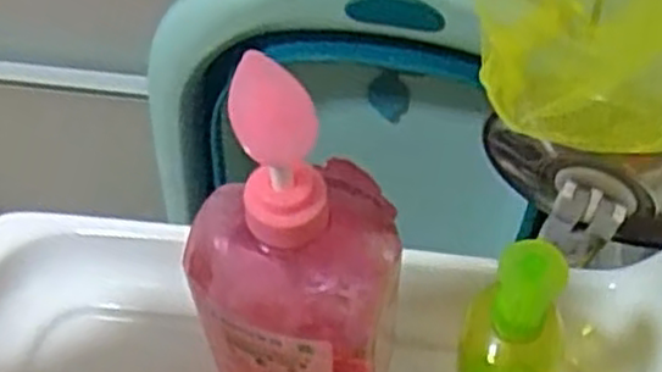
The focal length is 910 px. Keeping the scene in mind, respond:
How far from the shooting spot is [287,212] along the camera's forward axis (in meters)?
0.375

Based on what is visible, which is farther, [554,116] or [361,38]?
[361,38]

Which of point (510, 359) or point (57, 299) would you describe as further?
point (57, 299)

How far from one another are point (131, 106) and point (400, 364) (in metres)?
0.571

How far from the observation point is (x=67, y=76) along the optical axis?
1.030 metres

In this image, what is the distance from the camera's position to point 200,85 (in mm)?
974

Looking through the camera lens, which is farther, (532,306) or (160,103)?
(160,103)

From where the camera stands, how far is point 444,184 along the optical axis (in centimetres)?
102.3

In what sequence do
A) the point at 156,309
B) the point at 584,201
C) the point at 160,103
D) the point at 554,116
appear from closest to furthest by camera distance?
the point at 554,116
the point at 584,201
the point at 156,309
the point at 160,103

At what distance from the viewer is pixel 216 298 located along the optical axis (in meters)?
0.427

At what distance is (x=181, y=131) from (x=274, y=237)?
2.185 ft

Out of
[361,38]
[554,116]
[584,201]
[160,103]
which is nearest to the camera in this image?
[554,116]

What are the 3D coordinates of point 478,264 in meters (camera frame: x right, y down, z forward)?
(0.095, 0.050, 0.580)

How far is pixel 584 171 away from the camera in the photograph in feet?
1.768

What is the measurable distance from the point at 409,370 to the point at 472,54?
346 millimetres

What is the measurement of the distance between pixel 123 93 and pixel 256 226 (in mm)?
681

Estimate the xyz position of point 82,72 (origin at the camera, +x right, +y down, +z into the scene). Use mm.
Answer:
(-273, -124, 1023)

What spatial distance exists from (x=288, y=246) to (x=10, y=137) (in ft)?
2.612

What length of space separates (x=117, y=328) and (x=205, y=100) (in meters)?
0.423

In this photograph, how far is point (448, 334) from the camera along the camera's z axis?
574 mm

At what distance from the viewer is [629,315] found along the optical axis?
0.548 m

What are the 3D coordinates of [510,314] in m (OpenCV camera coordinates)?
(0.089, 0.064, 0.446)

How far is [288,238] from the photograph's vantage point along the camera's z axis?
383 millimetres
